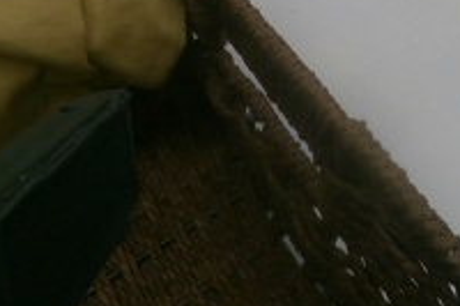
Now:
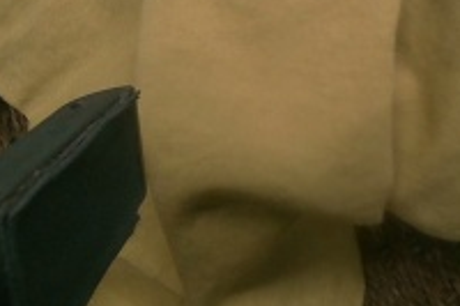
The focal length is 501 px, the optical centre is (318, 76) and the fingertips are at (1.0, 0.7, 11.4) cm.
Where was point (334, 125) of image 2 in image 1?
out of view
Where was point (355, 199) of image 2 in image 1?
[56, 42]
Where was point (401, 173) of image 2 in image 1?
[93, 27]
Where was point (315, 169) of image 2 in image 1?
[18, 20]
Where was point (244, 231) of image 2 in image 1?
out of view
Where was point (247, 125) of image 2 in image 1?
out of view
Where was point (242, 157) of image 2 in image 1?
out of view
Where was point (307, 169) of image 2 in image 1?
[11, 20]
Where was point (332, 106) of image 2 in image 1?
out of view
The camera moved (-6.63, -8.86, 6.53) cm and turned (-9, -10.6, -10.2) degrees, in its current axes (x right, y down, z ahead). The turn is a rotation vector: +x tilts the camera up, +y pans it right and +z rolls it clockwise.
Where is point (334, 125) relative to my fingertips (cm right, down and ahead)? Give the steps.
Same point in image 1: out of view, so can't triangulate
Depth ≈ 12.7 cm
Right of the camera = (x − centre x) × depth ÷ focal length = (334 − 318) × 12.7 ÷ 501 = 0.4 cm
Down from the camera = (y − centre y) × depth ÷ focal length = (125 − 76) × 12.7 ÷ 501 = 1.2 cm
From the fingertips = (right, down, depth) − fingertips = (0.4, 1.2, 12.7) − (1.0, 0.7, 11.4) = (-0.6, 0.5, 1.3) cm
Between the fingers? maybe
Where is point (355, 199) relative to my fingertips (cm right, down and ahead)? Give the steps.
Same point in image 1: (56, 42)
Lens distortion: small
Without the rotation = (56, 42) rotated by (9, 10.6, 10.2) degrees = (175, -69)
Parallax in y = -69 − 199 = -268 px
Pixels from centre = -69 − 76 = -145 px
Depth = (focal length × move down − pixels from centre × move ahead) ÷ parallax = (501 × (-8.86) − (-145) × 6.53) ÷ (-268) = (-4438.86 − (-946.85)) ÷ (-268) = -3492.01 ÷ (-268) = 13.0 cm
Right of the camera = (x − centre x) × depth ÷ focal length = (355 − 318) × 13.0 ÷ 501 = 1.0 cm
Down from the camera = (y − centre y) × depth ÷ focal length = (199 − 76) × 13.0 ÷ 501 = 3.2 cm
From the fingertips = (right, down, depth) − fingertips = (1.0, 3.2, 13.0) − (1.0, 0.7, 11.4) = (0.0, 2.5, 1.6) cm
Between the fingers? no
